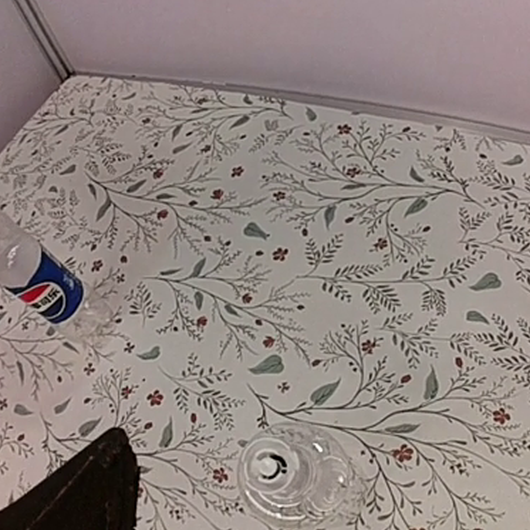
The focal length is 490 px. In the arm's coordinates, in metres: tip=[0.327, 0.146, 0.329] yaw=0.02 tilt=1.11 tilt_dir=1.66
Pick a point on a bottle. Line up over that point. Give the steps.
Bottle: at (7, 253)
Going straight down, the gripper lands at: (399, 512)
Gap right in the picture ≈ -0.307 m
Gap up in the picture ≈ 0.175 m
Picture right, in the arm's axes = (cos(yaw), sin(yaw)) = (cos(0.02), sin(0.02)) = (1.000, 0.020)
Picture up, in the arm's axes = (-sin(yaw), cos(yaw)) = (-0.020, 1.000)
Move = gap right × picture right + gap up × picture up = -0.307 × (1.000, 0.020) + 0.175 × (-0.020, 1.000) = (-0.310, 0.169) m
Target = tip + move = (0.327, 0.146) + (-0.310, 0.169) = (0.017, 0.315) m
Distance to move = √((-0.310)² + 0.169²) = 0.353 m
Lined up before the move (within 0.02 m)? 0.353 ≥ 0.02, so no
